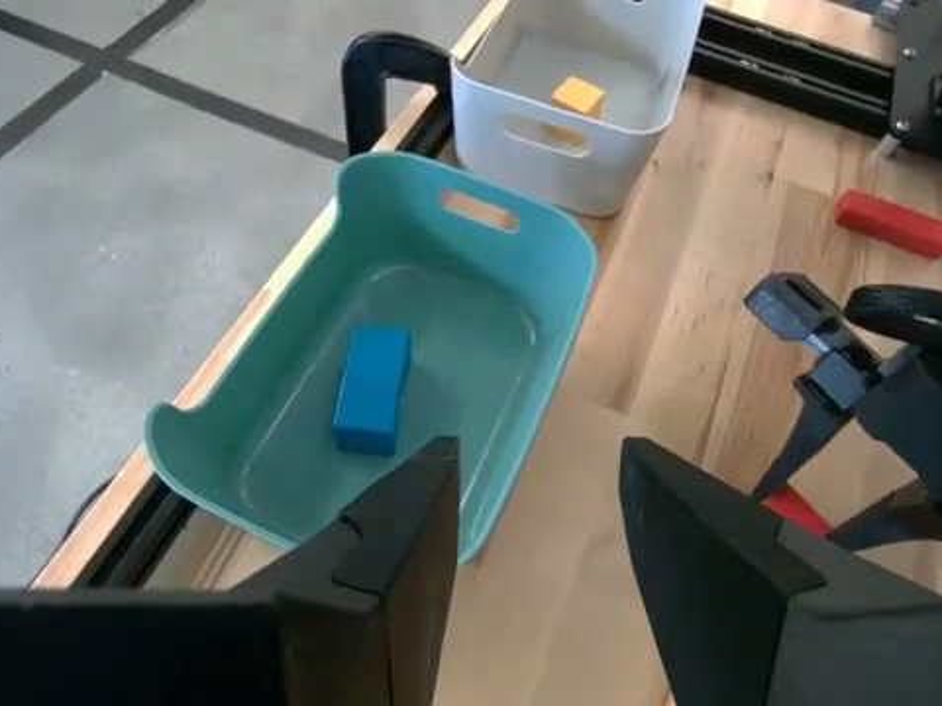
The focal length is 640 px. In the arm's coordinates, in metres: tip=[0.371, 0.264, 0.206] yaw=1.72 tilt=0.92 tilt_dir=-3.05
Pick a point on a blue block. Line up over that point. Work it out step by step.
Blue block: pixel (371, 385)
Going straight down, the gripper lands at: (483, 653)
Error right in the picture ≈ -0.059 m
Error up in the picture ≈ 0.116 m
Picture right, in the arm's axes = (cos(yaw), sin(yaw)) = (cos(1.72), sin(1.72)) = (-0.149, 0.989)
Picture up, in the arm's axes = (-sin(yaw), cos(yaw)) = (-0.989, -0.149)
Move = error right × picture right + error up × picture up = -0.059 × (-0.149, 0.989) + 0.116 × (-0.989, -0.149) = (-0.106, -0.076) m
Target = tip + move = (0.371, 0.264) + (-0.106, -0.076) = (0.265, 0.188) m
Length of the move = √((-0.106)² + (-0.076)²) = 0.130 m
Lined up before moving (within 0.02 m)? 0.130 ≥ 0.02, so no
